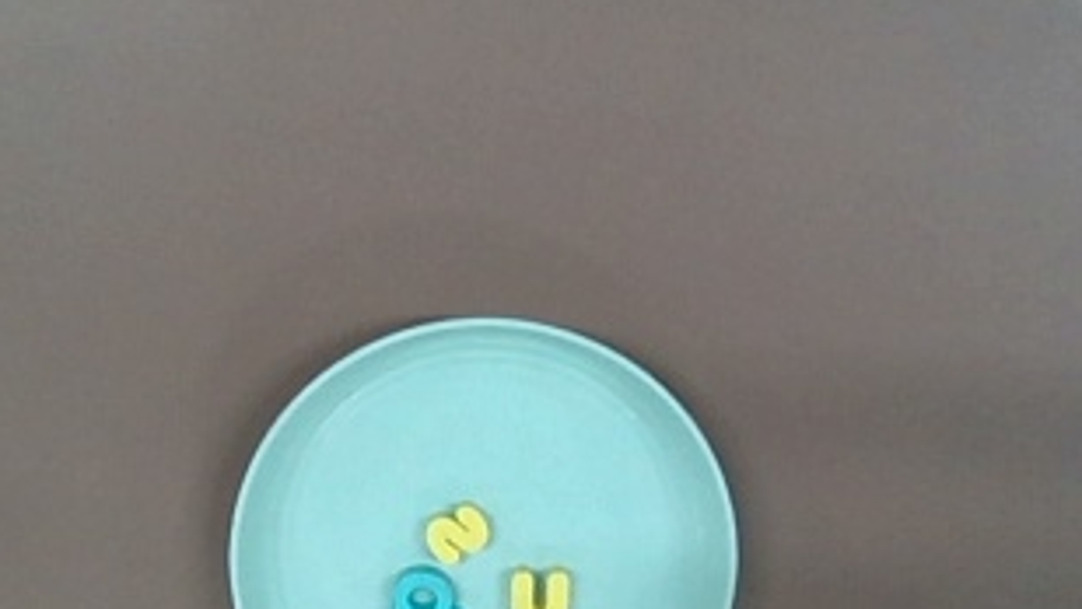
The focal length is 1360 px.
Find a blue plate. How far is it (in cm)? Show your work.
Position in the image: (481, 544)
Edge pixels: (232, 558), (737, 558)
Apparent span = 737 − 232 = 505 px
Physical span ≈ 19.8 cm
Distance = focal length × physical span ÷ apparent span = 1360 × 19.8 ÷ 505 = 53.3 cm
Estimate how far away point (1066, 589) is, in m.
0.566
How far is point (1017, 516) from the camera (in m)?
0.558
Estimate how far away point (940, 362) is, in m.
0.542
